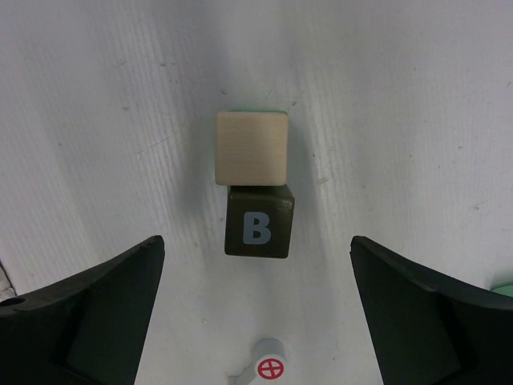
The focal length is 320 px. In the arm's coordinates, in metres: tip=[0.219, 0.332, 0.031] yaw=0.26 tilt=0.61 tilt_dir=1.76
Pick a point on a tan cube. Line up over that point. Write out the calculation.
Tan cube: pixel (252, 147)
Spot straight below the gripper: (259, 235)
Gap right in the picture ≈ -0.003 m
Gap up in the picture ≈ 0.042 m
Picture right, in the arm's axes = (cos(yaw), sin(yaw)) = (cos(0.26), sin(0.26)) = (0.966, 0.257)
Picture up, in the arm's axes = (-sin(yaw), cos(yaw)) = (-0.257, 0.966)
Move = gap right × picture right + gap up × picture up = -0.003 × (0.966, 0.257) + 0.042 × (-0.257, 0.966) = (-0.014, 0.040) m
Goal = tip + move = (0.219, 0.332) + (-0.014, 0.040) = (0.205, 0.372) m
Length of the move = √((-0.014)² + 0.040²) = 0.042 m
Already lined up (within 0.02 m)? 0.042 ≥ 0.02, so no
